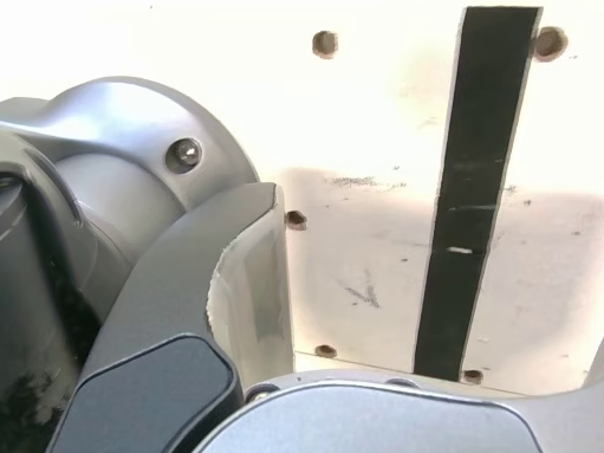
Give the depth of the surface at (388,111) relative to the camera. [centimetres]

about 15.7 cm

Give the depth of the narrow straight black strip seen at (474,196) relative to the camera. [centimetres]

about 16.5 cm

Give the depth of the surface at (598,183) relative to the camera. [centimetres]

about 15.3 cm

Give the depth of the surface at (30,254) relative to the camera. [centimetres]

about 9.1 cm

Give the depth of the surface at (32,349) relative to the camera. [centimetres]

about 9.5 cm

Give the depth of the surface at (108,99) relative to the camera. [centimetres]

about 16.3 cm

